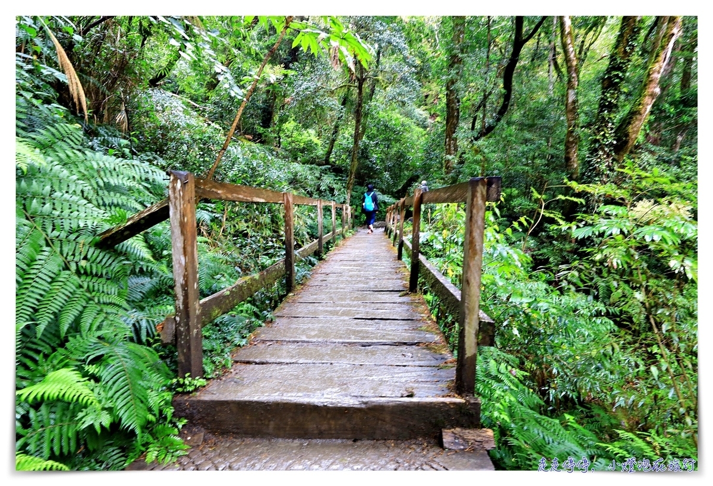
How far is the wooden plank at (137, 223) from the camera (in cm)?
185.9
